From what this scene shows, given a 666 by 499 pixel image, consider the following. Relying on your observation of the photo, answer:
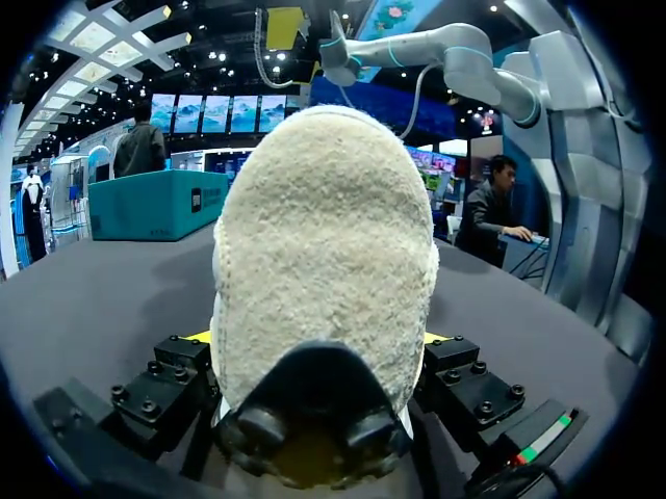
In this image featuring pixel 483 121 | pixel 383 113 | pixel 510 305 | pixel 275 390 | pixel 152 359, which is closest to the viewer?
pixel 275 390

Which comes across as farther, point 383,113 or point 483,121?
point 483,121

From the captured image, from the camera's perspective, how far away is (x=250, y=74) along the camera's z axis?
3.772 metres

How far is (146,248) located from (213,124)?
5446 millimetres

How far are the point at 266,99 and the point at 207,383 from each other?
18.699ft

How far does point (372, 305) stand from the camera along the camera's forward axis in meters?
0.053

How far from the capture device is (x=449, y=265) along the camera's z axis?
12.72 inches

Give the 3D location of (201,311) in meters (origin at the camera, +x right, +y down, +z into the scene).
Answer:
(-0.111, 0.056, 0.168)

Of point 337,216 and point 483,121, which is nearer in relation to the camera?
point 337,216

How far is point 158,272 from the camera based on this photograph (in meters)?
0.225

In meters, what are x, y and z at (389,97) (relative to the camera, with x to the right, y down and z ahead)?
(0.812, -1.948, 2.253)

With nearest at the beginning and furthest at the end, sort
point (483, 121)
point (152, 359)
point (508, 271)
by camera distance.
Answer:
point (152, 359)
point (508, 271)
point (483, 121)

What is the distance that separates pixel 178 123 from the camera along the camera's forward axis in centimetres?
388.0

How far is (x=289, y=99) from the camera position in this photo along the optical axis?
4.348 metres

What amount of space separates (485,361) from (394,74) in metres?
5.362

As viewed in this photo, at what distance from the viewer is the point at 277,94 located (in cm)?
424.1

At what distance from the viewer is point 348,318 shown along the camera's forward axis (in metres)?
0.051

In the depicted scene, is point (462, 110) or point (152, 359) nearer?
point (152, 359)

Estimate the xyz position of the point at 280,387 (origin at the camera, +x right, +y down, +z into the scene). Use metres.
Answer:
(-0.011, 0.033, 0.045)

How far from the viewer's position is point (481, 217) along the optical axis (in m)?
1.144

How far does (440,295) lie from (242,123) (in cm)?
551.4

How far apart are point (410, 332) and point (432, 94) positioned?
18.030 feet

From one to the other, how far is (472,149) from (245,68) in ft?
17.935
